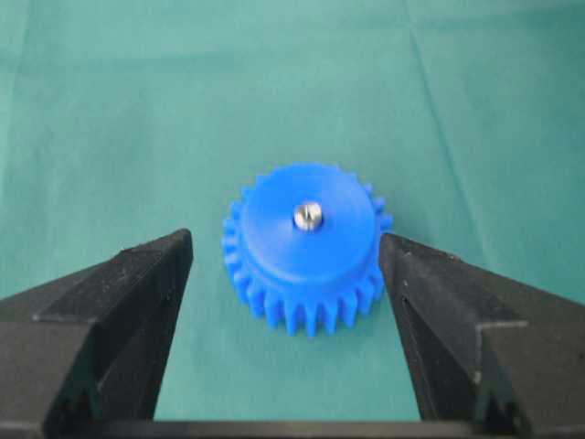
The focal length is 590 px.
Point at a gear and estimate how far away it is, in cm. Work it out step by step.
Position in the image: (303, 232)
Edges: (291, 334), (316, 164)
Apparent size = sqrt((316 - 291)^2 + (334 - 164)^2) = 172 px
Real size ≈ 7.9 cm
Distance = focal length * real size / apparent size = 590 * 7.9 / 172 = 27.1 cm
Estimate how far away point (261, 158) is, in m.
0.326
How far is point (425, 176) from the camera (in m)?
0.317
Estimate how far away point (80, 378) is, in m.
0.080
